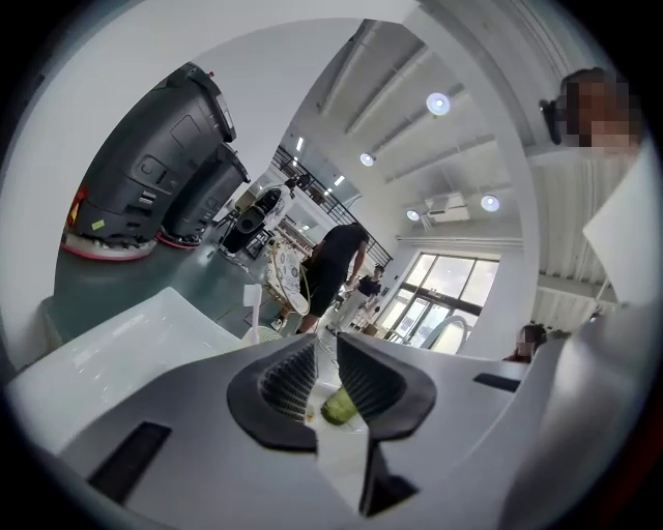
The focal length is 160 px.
Question: What depth does the camera see the spot at <452, 285> at, in feet?
Answer: 15.1 ft

Question: Depth to the spot at <472, 278>, please. Measure in feet.
Answer: 13.4 ft

Question: Can you tell me whether the spot at <234, 158> or the spot at <418, 213> is closer to the camera?
Answer: The spot at <234, 158>

Question: how far away is the spot at <413, 212> from the camera in this shot
Measure in feet.
Answer: 18.3 ft

